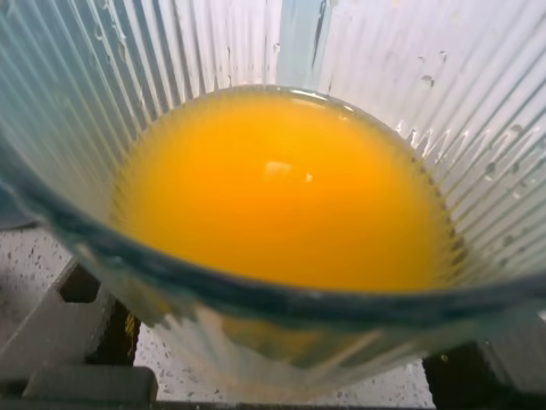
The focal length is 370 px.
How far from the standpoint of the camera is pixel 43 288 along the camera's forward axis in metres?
0.210

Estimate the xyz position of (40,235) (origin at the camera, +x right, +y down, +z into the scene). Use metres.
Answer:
(-0.153, 0.020, 0.230)

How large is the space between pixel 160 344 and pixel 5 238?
0.124 m

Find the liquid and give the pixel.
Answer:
(276, 187)

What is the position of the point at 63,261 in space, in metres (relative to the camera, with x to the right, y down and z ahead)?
(-0.133, 0.036, 0.222)

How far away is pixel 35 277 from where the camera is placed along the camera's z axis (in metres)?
0.213

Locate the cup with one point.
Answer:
(50, 125)

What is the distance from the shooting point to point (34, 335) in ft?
0.221

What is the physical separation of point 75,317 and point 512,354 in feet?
0.287

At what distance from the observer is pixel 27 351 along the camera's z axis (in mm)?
65

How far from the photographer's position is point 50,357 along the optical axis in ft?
0.212

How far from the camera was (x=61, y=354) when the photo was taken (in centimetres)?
6.6

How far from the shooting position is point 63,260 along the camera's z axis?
0.222 meters

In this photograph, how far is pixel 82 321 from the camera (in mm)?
72
